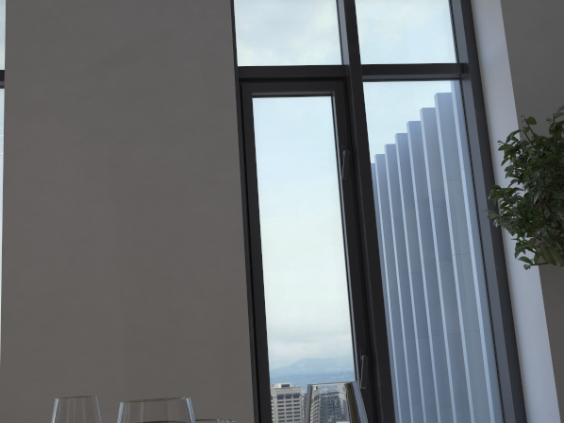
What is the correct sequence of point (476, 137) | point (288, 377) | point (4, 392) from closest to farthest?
point (4, 392), point (288, 377), point (476, 137)

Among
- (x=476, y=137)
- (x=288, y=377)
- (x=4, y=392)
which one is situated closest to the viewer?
(x=4, y=392)

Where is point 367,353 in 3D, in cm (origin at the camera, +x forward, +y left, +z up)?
(398, -40, -66)

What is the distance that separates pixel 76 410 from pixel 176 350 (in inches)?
86.1

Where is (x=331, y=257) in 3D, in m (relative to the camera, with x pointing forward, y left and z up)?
(4.10, -0.24, -0.22)

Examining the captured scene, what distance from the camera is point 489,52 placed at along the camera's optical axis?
4.13 metres

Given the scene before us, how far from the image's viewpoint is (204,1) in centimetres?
377

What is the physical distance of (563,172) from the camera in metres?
3.19

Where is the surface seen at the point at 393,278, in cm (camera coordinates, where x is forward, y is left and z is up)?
(412, -54, -32)

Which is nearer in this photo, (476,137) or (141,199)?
(141,199)

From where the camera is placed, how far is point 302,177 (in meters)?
4.16

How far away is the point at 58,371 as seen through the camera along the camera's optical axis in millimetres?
3370

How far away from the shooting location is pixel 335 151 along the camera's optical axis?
4.21 meters

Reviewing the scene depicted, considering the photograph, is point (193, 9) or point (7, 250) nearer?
point (7, 250)

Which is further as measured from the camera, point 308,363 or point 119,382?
point 308,363

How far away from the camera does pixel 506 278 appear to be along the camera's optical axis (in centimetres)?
407

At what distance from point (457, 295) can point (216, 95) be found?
5.07 feet

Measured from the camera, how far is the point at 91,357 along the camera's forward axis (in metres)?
3.40

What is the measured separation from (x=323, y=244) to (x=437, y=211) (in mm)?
606

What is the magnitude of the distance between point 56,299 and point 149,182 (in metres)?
0.62

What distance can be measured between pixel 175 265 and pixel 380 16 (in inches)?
71.3

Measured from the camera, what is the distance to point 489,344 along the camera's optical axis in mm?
4124

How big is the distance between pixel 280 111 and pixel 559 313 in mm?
1618
